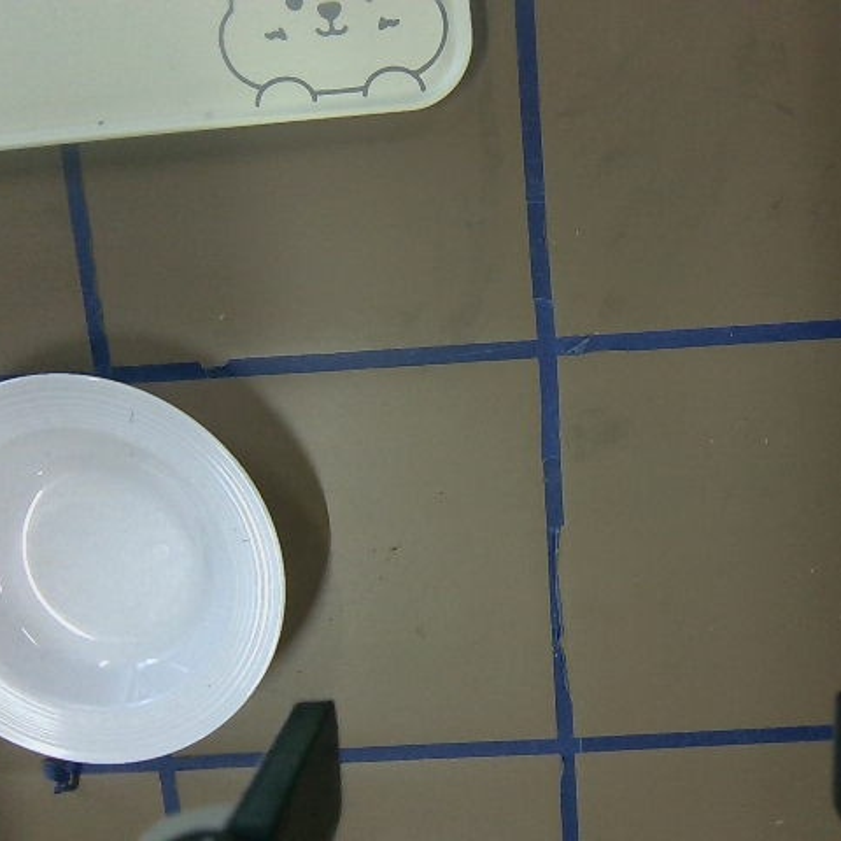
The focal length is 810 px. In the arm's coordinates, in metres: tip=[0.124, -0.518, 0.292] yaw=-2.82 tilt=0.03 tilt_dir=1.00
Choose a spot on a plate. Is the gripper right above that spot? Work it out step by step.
Plate: at (121, 561)
Spot straight below the gripper: (554, 455)
Gap right in the picture ≈ -0.250 m
Gap up in the picture ≈ -0.058 m
Picture right, in the arm's axes = (cos(yaw), sin(yaw)) = (cos(-2.82), sin(-2.82)) = (-0.949, -0.316)
Picture up, in the arm's axes = (-sin(yaw), cos(yaw)) = (0.316, -0.949)
Move = gap right × picture right + gap up × picture up = -0.250 × (-0.949, -0.316) + (-0.058) × (0.316, -0.949) = (0.219, 0.134) m
New position = tip + move = (0.124, -0.518) + (0.219, 0.134) = (0.343, -0.384) m
Length of the move = √(0.219² + 0.134²) = 0.257 m
Lined up (within 0.02 m)? 0.257 ≥ 0.02, so no
